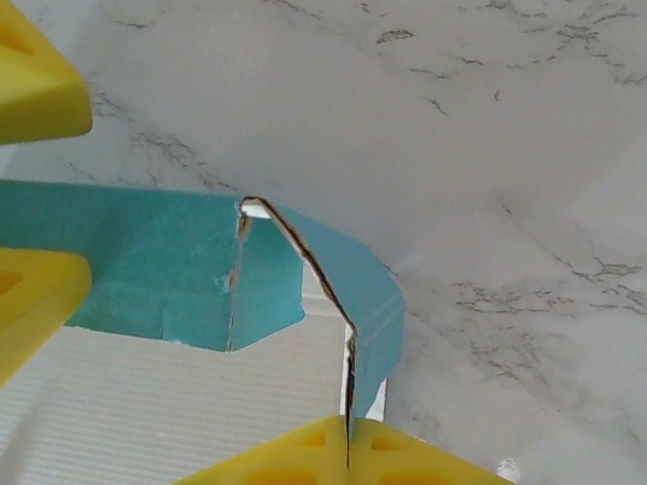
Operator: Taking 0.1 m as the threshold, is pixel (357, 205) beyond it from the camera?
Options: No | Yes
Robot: Yes
